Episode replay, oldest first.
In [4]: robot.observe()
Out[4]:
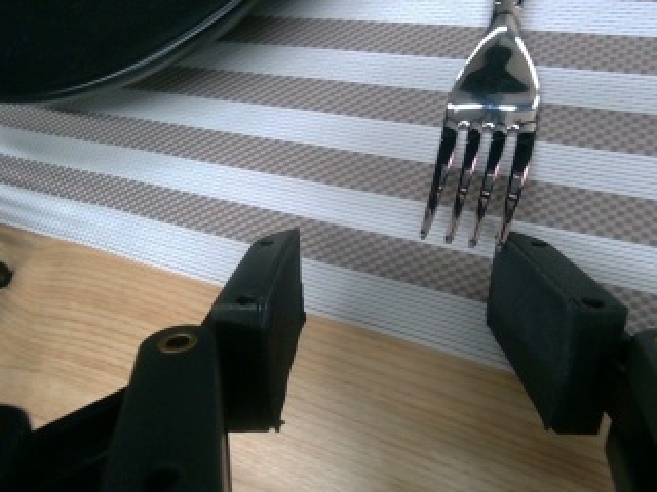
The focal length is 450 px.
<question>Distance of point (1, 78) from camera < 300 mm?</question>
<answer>yes</answer>
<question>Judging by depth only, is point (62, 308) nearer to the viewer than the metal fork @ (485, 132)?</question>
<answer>no</answer>
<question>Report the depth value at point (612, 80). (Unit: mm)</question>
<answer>112</answer>
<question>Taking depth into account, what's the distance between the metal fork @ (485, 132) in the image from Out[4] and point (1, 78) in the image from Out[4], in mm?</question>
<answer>157</answer>
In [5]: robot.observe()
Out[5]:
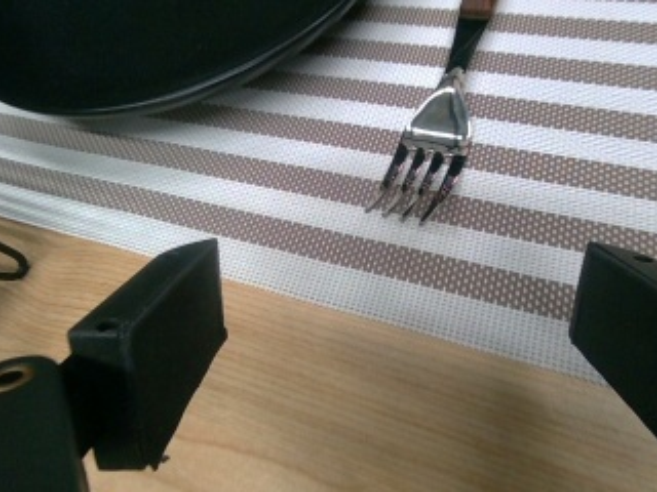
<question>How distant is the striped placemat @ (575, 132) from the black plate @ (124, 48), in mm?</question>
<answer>195</answer>
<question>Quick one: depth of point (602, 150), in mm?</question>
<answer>142</answer>
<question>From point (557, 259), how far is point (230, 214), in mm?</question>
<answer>110</answer>
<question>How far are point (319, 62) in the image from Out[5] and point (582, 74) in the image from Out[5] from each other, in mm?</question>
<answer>103</answer>
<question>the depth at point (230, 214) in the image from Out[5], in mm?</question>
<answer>164</answer>
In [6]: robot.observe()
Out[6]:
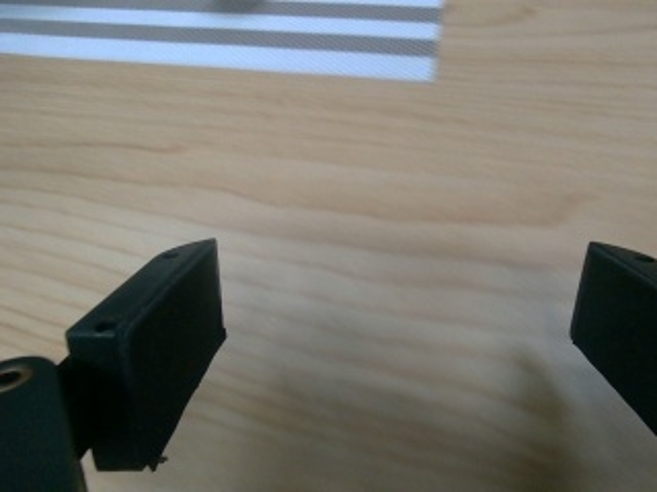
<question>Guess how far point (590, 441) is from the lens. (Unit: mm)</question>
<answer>99</answer>
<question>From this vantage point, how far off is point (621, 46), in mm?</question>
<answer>162</answer>
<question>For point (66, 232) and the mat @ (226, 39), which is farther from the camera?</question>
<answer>mat @ (226, 39)</answer>
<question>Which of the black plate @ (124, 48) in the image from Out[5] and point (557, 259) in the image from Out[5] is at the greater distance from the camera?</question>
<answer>black plate @ (124, 48) in the image from Out[5]</answer>
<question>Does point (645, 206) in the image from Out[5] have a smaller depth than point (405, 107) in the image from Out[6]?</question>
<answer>yes</answer>
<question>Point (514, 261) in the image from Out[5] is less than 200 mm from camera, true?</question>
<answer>yes</answer>
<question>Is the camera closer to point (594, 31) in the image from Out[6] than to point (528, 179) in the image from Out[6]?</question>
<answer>no</answer>
